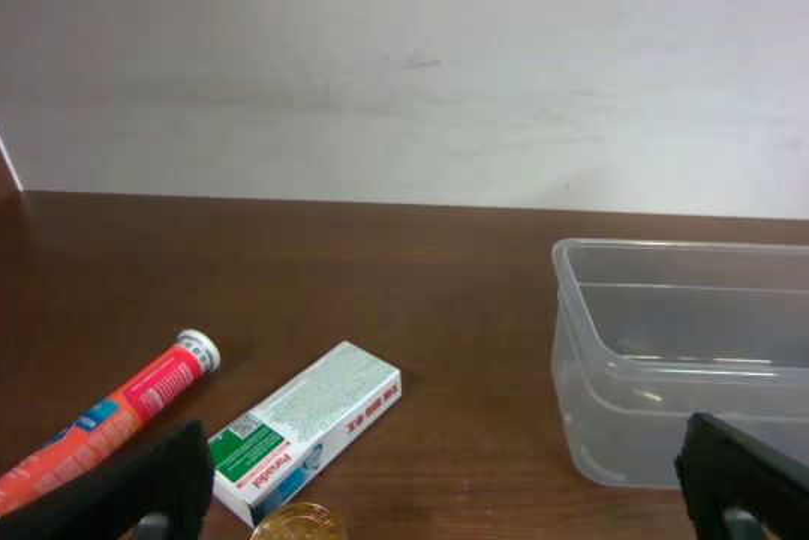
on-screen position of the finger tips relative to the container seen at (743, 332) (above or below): Below.
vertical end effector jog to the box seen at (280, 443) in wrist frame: Down: 5.2 inches.
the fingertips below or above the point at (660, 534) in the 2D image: Above.
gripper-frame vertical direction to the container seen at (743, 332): Down.
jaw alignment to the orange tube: Left: 8.0 inches and down: 5.2 inches.
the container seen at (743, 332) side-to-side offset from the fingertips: Right: 8.7 inches.
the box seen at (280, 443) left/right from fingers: Left: 3.7 inches.
